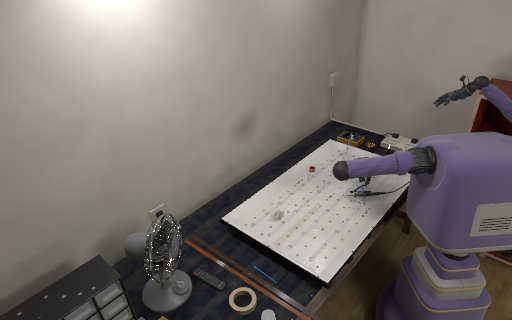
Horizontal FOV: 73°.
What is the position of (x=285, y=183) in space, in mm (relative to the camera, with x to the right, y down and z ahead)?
(173, 137, 2010)

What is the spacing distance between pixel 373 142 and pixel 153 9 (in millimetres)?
1735

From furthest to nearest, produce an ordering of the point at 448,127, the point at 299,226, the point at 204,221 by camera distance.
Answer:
the point at 448,127 > the point at 204,221 > the point at 299,226

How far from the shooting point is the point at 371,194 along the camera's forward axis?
1.872m

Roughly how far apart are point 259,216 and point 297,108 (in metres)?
0.951

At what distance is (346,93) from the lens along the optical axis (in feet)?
9.573

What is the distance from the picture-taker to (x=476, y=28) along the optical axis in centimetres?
223.7

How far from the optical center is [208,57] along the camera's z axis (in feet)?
5.479

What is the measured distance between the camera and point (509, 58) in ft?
7.180

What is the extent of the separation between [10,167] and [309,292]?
1215 millimetres

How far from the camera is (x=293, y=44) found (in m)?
2.145

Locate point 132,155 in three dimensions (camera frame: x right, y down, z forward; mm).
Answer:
(-548, -20, 1525)

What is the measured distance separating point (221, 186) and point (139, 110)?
751mm

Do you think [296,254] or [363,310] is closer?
[296,254]

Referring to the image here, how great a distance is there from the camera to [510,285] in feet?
7.486

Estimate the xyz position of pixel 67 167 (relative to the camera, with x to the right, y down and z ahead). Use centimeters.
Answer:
(-72.5, 2.9, 132.3)

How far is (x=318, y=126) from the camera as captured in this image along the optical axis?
2.732 meters

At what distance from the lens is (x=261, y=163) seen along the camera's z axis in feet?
7.546

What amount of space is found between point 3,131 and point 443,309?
1.986m

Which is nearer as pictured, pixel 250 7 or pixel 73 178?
pixel 73 178

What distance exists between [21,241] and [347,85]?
8.120 ft

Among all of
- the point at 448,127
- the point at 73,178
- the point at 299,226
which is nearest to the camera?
the point at 73,178

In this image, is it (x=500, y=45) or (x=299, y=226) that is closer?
(x=299, y=226)
